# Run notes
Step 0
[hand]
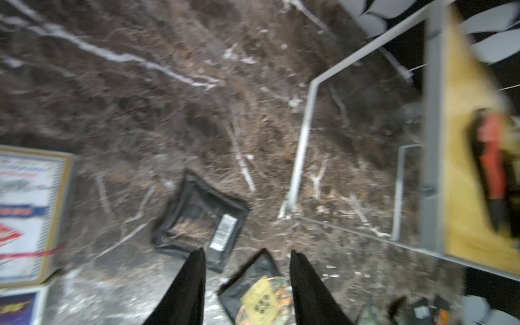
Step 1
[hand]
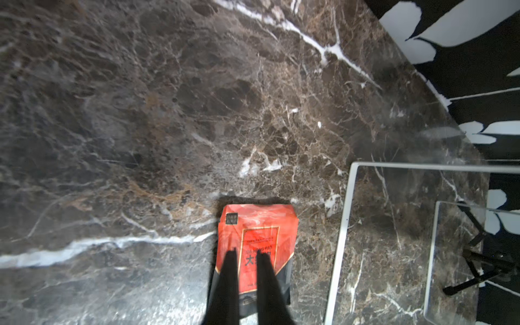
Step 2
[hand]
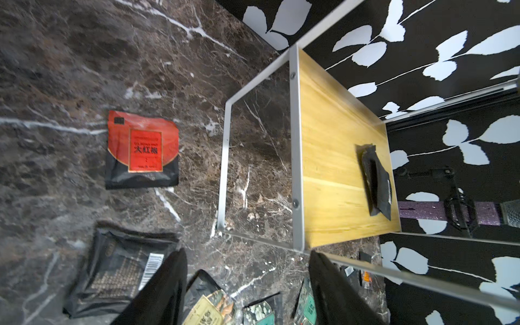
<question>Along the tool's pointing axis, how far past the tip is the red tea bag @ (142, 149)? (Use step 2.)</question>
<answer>About 14.7 cm</answer>
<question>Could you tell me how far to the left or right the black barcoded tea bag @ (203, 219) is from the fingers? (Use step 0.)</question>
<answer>5.7 cm left</answer>
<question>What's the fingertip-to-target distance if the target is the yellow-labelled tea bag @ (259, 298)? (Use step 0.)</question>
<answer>About 16.8 cm</answer>
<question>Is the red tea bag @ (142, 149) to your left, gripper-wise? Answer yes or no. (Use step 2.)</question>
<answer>Yes</answer>
